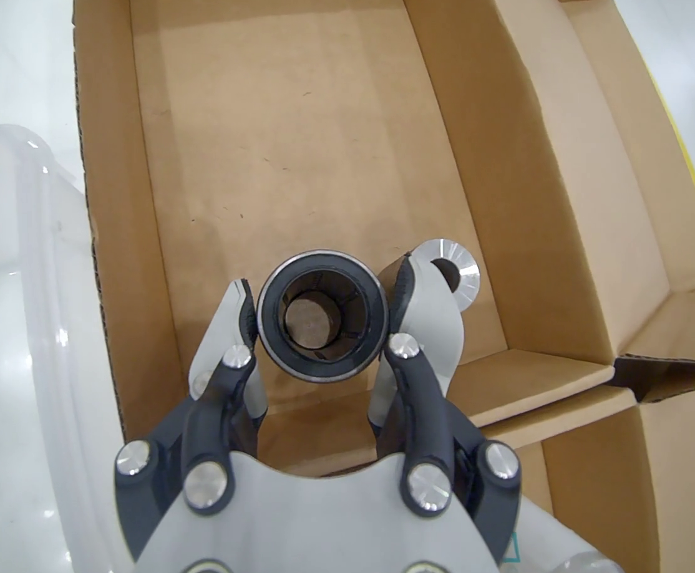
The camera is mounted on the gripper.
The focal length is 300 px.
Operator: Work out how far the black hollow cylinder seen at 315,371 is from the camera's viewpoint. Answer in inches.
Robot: 4.2 inches
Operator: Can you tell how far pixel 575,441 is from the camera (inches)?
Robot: 6.8 inches
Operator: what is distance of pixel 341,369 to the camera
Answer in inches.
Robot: 4.2 inches
